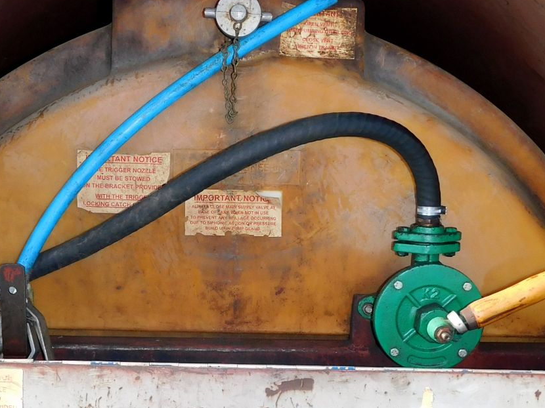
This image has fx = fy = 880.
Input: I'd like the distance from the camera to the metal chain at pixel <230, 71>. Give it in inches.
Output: 51.6
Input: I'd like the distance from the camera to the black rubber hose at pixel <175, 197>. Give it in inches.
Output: 47.9
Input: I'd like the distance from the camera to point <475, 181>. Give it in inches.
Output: 54.2
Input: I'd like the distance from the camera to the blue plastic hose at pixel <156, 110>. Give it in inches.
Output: 47.3
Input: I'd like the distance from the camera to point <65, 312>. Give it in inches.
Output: 54.5
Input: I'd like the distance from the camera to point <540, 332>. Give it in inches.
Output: 55.5
